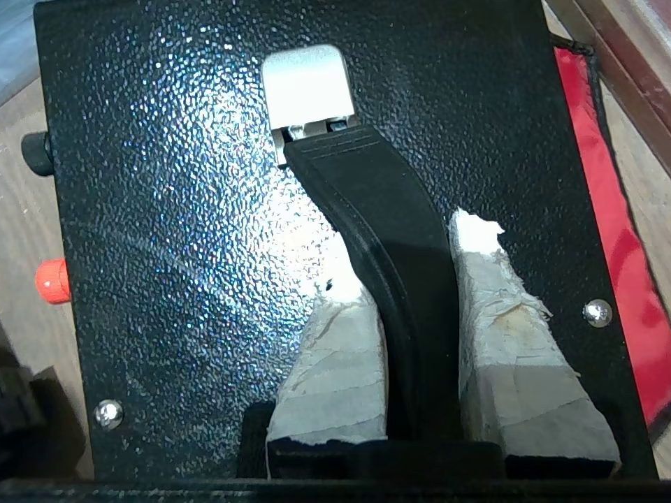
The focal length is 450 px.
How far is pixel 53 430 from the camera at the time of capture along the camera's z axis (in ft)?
1.34

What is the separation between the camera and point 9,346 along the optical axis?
1.453 ft

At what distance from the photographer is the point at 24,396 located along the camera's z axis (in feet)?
1.28

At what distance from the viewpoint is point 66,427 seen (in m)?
0.41

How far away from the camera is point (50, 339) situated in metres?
0.45

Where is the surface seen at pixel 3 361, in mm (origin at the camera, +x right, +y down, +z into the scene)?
(-303, 101, 437)

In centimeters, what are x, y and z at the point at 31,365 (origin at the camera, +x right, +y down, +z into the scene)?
(-28.0, 10.5, 43.9)

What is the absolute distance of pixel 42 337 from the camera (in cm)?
44.7

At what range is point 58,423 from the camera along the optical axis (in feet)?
1.36

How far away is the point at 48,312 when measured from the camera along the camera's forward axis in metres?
0.46

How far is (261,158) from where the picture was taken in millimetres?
151
